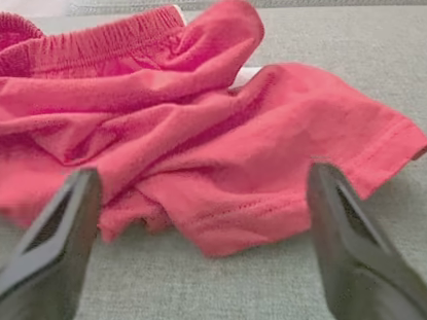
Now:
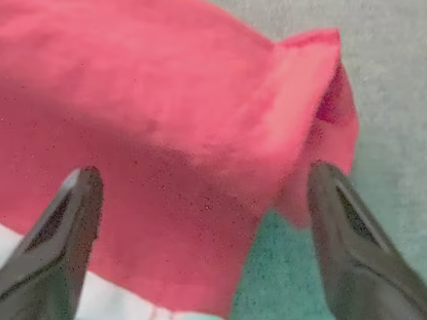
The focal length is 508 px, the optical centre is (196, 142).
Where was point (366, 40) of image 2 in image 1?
out of view
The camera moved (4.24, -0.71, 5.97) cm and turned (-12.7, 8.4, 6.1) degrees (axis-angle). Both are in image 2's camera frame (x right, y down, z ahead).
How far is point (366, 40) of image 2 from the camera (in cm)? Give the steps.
Match in image 1: out of view, so can't triangulate
Estimated depth: about 18.6 cm
